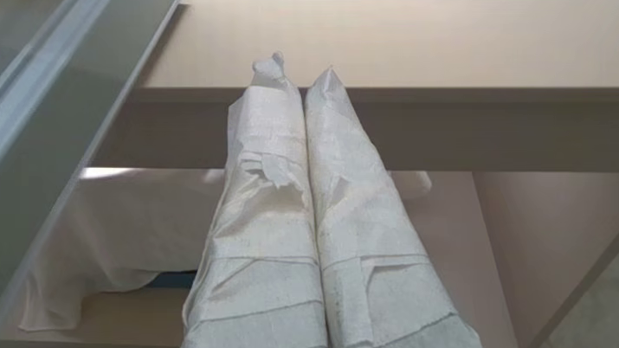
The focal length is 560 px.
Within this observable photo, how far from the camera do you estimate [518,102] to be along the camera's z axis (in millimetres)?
410

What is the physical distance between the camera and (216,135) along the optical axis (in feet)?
1.396

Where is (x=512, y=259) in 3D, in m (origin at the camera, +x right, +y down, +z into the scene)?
(0.275, 0.116, 0.814)

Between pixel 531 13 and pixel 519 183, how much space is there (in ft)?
1.265

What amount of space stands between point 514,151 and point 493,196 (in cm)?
44.8

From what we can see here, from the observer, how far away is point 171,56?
403 mm

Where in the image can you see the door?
[41,112]

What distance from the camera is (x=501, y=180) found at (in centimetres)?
85.5

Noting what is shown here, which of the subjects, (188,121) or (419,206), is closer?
(188,121)

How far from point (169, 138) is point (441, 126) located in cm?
20.5

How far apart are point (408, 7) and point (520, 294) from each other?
0.491m

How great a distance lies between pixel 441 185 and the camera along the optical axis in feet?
3.151

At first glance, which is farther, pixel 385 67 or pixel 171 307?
pixel 171 307

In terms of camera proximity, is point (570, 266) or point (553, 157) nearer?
point (553, 157)

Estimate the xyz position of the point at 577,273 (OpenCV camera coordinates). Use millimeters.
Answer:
(290, 107, 657)

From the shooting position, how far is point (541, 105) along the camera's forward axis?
16.37 inches

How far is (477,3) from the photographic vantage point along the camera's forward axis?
0.456m

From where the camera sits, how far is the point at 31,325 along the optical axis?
778mm
